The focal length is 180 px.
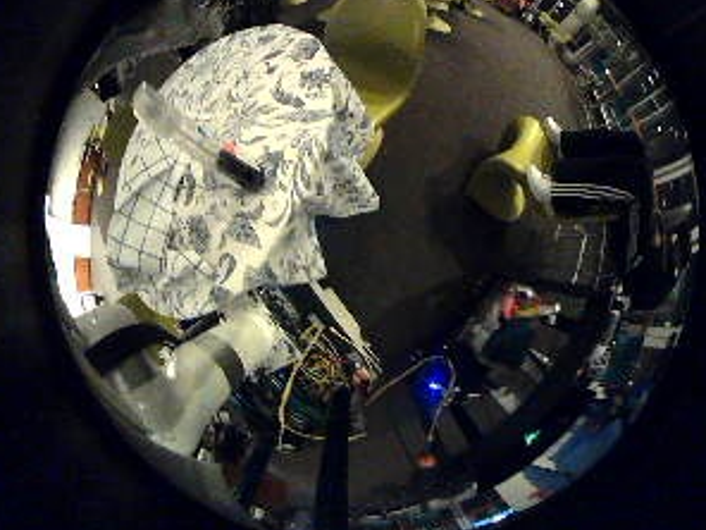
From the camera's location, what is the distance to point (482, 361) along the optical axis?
82.5 centimetres

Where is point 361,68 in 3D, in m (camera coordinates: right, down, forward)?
(0.010, -0.842, 0.486)

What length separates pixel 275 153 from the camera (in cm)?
27.3

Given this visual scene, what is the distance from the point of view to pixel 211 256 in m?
0.302

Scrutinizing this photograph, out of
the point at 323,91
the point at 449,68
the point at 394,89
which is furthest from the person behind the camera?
the point at 449,68

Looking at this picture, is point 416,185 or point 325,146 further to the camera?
point 416,185

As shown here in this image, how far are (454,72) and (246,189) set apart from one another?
203.0 centimetres

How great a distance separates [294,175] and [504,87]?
95.07 inches

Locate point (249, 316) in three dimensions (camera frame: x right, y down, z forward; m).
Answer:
(-0.212, 0.112, 0.348)

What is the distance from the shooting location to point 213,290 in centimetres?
30.9

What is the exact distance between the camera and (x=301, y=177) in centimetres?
27.7

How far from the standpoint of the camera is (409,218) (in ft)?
3.525

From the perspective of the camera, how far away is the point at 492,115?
921mm

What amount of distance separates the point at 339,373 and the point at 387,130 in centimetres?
142.6

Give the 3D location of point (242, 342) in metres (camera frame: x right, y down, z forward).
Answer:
(-0.190, 0.140, 0.280)

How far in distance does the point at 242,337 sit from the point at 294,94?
0.476m

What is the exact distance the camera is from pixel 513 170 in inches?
22.49

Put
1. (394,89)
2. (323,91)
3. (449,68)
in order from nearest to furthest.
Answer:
(323,91) → (394,89) → (449,68)

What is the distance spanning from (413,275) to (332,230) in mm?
585

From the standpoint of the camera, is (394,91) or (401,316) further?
(401,316)

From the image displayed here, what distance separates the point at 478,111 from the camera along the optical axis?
0.924m

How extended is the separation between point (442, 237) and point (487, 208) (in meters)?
0.444

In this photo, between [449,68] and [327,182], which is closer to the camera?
[327,182]
